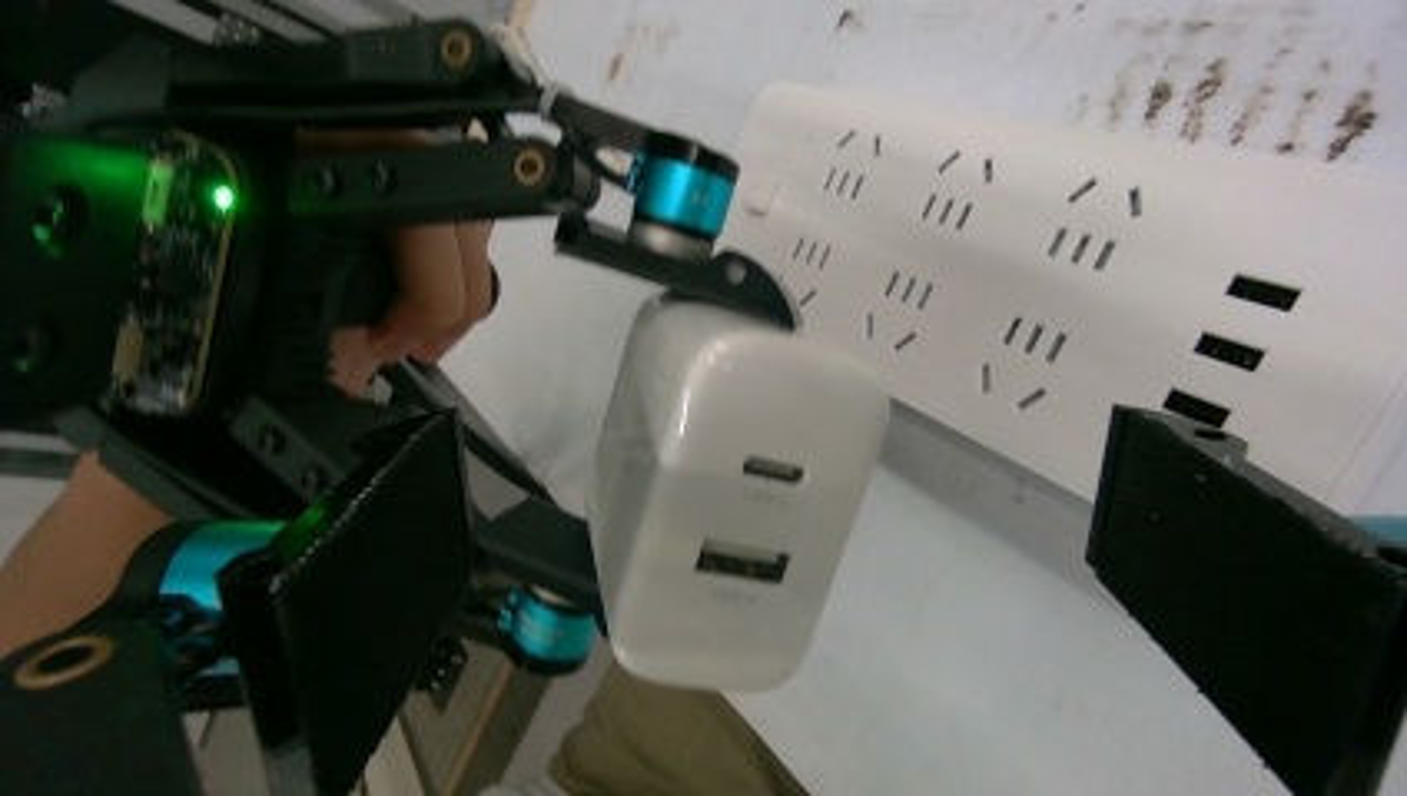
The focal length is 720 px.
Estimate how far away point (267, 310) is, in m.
0.11
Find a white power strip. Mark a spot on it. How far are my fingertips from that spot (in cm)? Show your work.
Where the fingertips would meet: pixel (759, 439), depth: about 11.2 cm
White power strip: pixel (1063, 273), depth: about 18.4 cm
Forward = object depth - fingertip depth = 18.4 - 11.2 = 7.2 cm
Right of the fingertips: about 8.3 cm
Down from the fingertips: about -3.8 cm
Straight-line distance = sqrt(forward^2 + right^2 + down^2) = sqrt(7.2^2 + 8.3^2 + (-3.8)^2) = 11.6 cm
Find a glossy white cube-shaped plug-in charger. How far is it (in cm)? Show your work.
Position in the image: (748, 412)
Opposite edges: (658, 682), (776, 330)
Size in pixels = sqrt((776 - 658)^2 + (682 - 330)^2) = 371 px
Actual size: about 3.9 cm
Distance from the camera = focal length * actual size / size in pixels = 720 * 3.9 / 371 = 7.6 cm
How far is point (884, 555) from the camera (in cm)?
23.6
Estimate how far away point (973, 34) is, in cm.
24.9
